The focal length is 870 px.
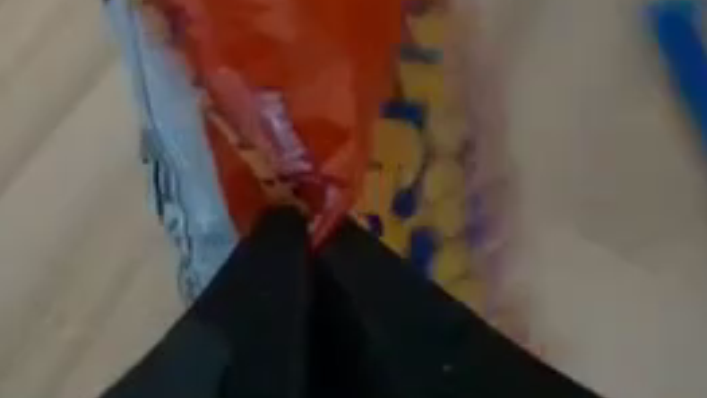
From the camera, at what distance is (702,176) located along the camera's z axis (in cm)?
35.6

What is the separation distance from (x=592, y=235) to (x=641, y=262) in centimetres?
1.9

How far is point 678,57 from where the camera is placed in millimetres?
367

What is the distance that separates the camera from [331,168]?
0.355 ft

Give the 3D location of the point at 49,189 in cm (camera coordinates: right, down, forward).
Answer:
(-10.9, -0.3, 30.1)

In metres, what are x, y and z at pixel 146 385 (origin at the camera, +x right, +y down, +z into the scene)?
(-0.015, 0.014, 0.064)

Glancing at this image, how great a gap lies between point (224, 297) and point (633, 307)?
0.27 m

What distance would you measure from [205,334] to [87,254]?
0.24m

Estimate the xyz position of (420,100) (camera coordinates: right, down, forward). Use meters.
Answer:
(0.009, -0.014, 0.128)

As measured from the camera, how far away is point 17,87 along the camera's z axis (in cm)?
31.3

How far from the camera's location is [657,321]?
33.0 cm

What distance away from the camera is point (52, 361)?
0.28m

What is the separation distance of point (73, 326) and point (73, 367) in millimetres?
13

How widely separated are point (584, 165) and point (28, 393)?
0.718ft

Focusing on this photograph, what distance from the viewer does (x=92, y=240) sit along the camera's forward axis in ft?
0.98

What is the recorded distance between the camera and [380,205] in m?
0.12

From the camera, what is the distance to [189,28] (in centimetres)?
11.1
